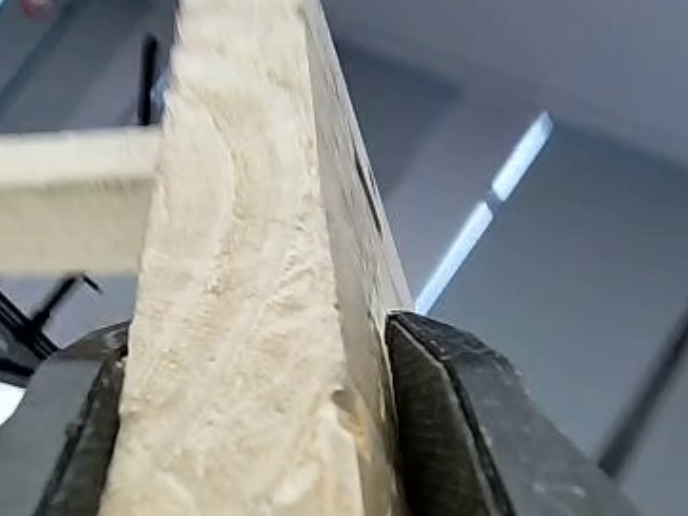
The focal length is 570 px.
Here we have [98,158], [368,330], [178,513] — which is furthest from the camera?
[98,158]

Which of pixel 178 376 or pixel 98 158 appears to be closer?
pixel 178 376

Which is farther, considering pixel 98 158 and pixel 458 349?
pixel 98 158

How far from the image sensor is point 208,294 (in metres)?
0.079

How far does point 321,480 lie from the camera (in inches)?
2.38

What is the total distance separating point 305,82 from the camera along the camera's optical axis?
10.7 centimetres

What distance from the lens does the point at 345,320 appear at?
75mm

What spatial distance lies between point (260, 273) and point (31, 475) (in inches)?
1.45

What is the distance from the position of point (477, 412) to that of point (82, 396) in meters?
0.046

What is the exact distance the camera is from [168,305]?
0.258 feet

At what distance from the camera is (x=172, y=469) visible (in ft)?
0.208

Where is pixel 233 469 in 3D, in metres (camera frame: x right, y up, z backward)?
(-0.012, -0.024, -0.062)

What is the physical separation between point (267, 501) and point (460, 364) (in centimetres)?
2.9

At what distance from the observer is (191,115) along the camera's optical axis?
10.7 cm

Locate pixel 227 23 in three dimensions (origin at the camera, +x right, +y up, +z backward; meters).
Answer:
(-0.025, 0.050, -0.124)

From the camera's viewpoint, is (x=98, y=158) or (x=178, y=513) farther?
(x=98, y=158)

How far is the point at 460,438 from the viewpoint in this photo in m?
0.064

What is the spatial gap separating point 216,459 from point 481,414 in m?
0.030

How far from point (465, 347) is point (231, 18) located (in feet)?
0.294

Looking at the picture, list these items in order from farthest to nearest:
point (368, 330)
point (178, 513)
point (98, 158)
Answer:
point (98, 158), point (368, 330), point (178, 513)

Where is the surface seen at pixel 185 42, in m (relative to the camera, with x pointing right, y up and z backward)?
(-0.034, 0.046, -0.123)

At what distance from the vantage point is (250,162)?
0.315ft
